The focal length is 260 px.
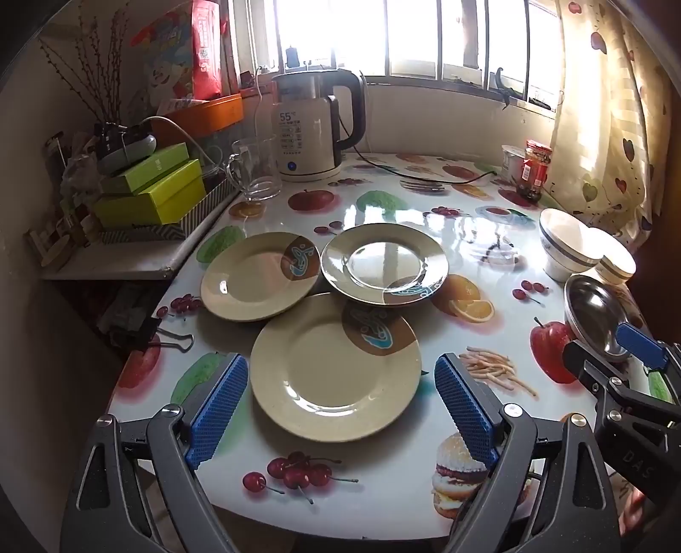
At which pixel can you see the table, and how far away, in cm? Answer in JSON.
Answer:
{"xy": [404, 481], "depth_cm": 14.8}

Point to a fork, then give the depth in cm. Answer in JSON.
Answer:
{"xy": [422, 186], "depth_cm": 47.8}

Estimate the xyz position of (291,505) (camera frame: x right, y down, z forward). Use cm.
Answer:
(-3.5, 16.1, 13.8)

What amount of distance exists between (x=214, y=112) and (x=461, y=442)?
68.8cm

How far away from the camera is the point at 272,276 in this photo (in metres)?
0.30

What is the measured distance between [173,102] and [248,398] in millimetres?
636

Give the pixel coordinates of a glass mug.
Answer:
(256, 170)

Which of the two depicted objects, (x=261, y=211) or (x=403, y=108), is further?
(x=403, y=108)

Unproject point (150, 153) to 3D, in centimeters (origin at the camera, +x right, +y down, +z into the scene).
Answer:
(-36.7, -25.7, 36.3)

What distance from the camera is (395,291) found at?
10.54 inches

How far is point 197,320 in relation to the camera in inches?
10.61

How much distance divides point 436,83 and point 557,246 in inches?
21.70

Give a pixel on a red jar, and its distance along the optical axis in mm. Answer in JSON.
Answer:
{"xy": [536, 170], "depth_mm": 395}

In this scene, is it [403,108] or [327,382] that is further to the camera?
[403,108]

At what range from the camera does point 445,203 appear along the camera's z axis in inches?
16.76

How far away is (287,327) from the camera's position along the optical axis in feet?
0.81

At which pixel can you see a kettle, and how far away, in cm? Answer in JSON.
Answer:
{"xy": [315, 128], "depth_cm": 44.6}

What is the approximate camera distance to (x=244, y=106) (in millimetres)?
558

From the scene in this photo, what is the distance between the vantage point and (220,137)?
515mm

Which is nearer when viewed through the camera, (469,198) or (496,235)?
(496,235)

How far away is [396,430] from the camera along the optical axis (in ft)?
0.59

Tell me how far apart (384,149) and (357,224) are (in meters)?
0.40
